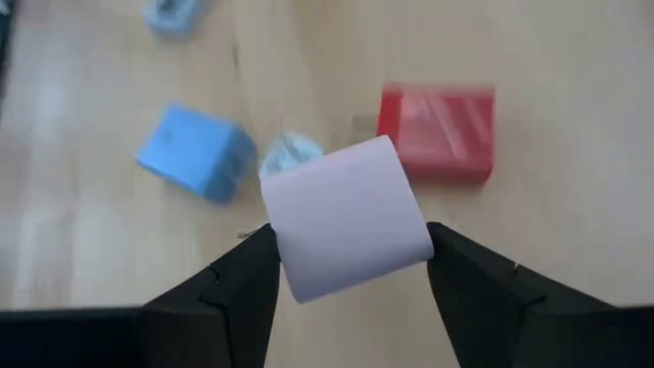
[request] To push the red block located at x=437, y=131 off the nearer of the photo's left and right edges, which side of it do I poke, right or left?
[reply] left
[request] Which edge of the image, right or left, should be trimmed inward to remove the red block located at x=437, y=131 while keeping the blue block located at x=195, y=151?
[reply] right
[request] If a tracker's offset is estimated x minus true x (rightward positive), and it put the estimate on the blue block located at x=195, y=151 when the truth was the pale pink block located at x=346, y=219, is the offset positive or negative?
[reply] negative
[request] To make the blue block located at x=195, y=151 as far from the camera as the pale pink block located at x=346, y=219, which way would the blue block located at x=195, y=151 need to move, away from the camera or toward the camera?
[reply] toward the camera
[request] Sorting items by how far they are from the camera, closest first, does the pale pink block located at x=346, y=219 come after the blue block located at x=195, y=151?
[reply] no
